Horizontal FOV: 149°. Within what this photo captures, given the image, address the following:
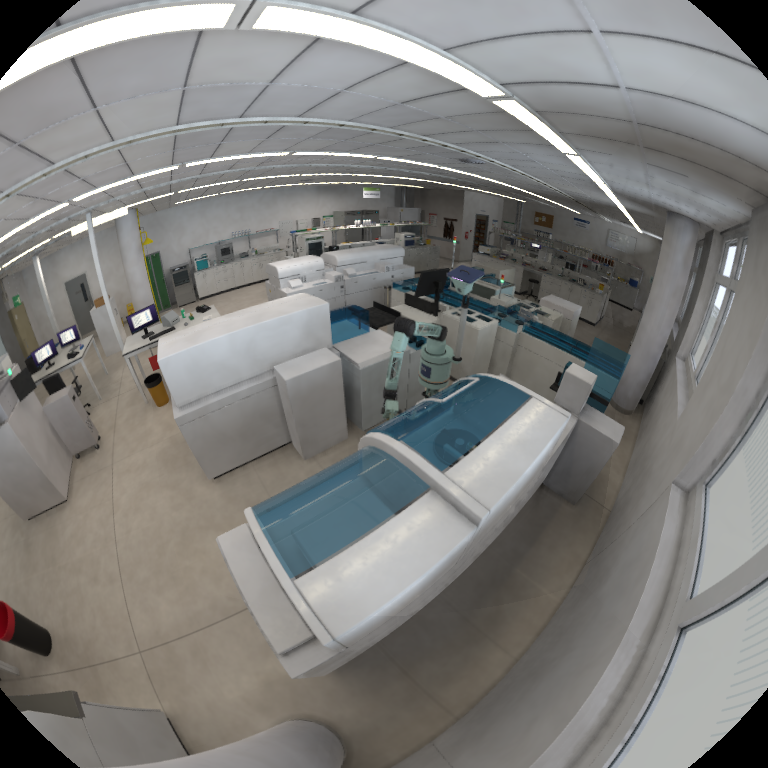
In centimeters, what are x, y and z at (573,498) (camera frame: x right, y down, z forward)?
(186.0, 112.4, 233.3)

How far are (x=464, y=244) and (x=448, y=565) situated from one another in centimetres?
1187.2

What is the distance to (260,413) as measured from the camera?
2.610m

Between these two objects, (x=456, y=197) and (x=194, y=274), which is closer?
(x=194, y=274)

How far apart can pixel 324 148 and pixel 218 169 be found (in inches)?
57.48

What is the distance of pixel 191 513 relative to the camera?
2227 millimetres

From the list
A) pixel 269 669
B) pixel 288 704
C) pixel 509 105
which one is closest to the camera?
pixel 509 105

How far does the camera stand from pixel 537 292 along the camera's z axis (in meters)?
7.743

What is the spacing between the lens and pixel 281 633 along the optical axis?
2.890 feet

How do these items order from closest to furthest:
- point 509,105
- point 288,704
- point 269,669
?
point 509,105 → point 288,704 → point 269,669

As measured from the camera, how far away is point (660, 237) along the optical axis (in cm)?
558.7

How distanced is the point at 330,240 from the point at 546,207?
904.0 centimetres

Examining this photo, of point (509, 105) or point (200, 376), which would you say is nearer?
point (509, 105)

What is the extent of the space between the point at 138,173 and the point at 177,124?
1.336 metres

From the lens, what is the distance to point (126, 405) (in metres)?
3.447

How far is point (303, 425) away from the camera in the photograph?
8.729 feet

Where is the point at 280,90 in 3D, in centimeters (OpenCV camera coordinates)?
(-51.3, -145.4, 87.6)

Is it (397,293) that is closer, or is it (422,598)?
(422,598)

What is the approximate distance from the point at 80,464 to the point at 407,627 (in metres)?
4.426

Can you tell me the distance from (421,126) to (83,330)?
33.010 feet

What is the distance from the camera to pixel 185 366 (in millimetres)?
2034

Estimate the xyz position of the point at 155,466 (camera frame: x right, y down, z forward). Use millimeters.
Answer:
(-2650, 957, 2615)

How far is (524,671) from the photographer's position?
3.413ft
